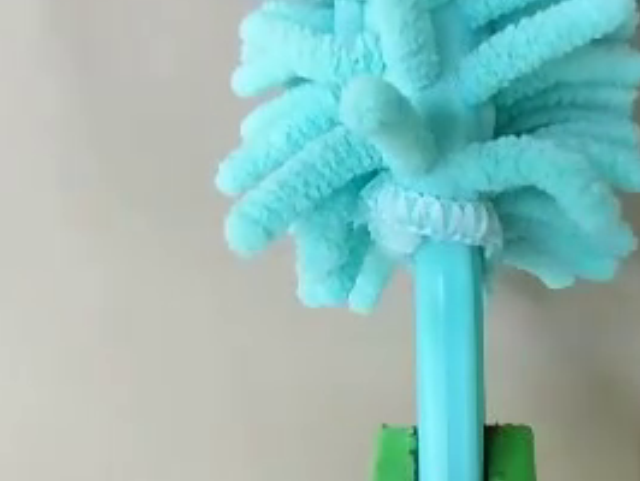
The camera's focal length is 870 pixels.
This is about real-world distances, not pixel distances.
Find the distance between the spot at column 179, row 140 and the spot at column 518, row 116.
Approximately 182 millimetres.
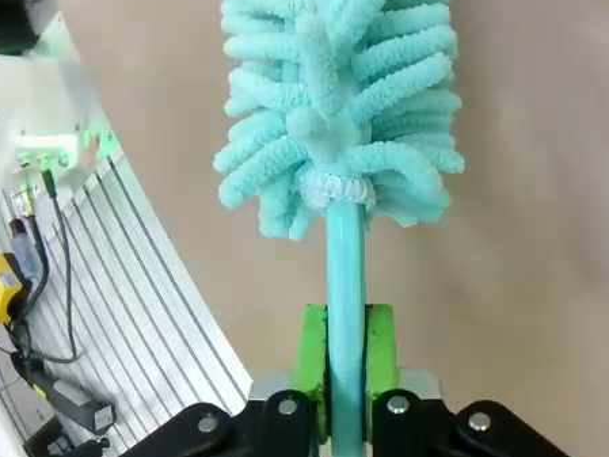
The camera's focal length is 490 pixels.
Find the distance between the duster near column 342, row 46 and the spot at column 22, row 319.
Approximately 742 millimetres.
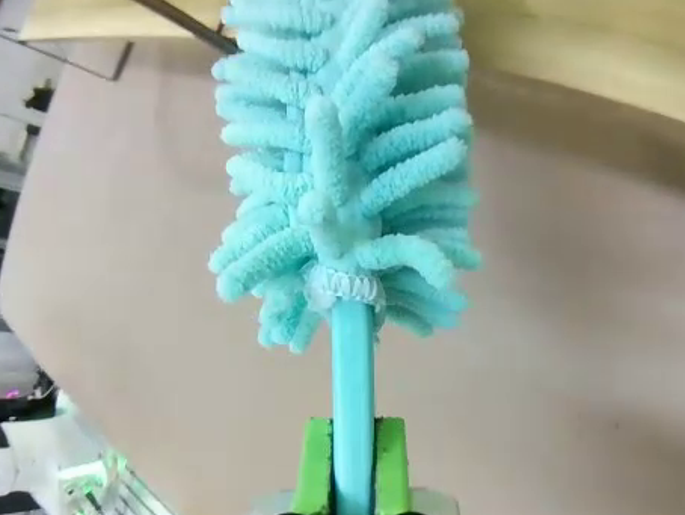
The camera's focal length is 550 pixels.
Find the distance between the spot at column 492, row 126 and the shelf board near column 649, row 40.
Approximately 203 millimetres.
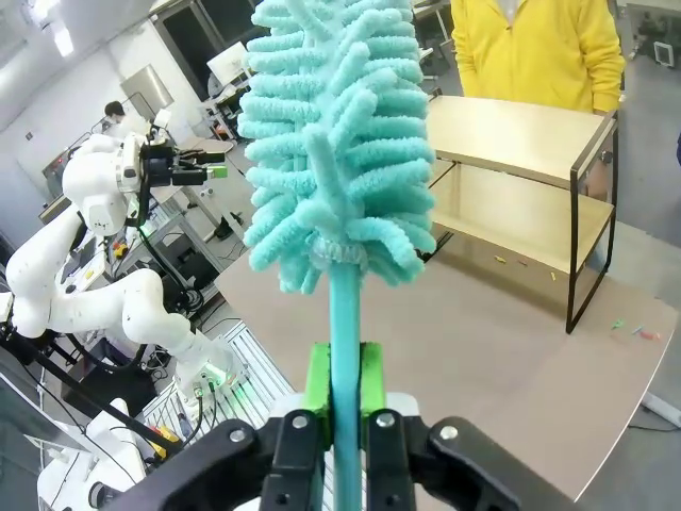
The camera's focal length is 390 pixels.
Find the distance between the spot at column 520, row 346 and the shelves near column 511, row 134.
Approximately 385 millimetres.
